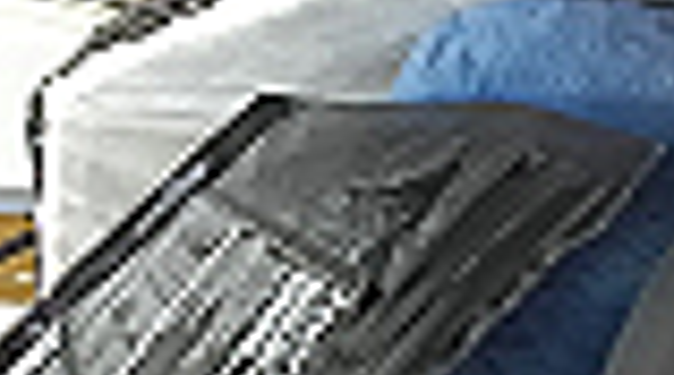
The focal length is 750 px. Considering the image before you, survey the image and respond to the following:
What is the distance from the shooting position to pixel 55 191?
398mm

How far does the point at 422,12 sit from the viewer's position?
0.227 meters

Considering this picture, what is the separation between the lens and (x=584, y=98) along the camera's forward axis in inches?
7.34

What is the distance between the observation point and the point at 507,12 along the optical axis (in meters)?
0.211

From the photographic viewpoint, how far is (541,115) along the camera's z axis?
18.5 centimetres

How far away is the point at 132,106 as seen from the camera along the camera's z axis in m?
0.373

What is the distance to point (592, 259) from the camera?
172mm

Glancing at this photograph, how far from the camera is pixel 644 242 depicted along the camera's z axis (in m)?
0.169

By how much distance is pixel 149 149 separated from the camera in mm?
415
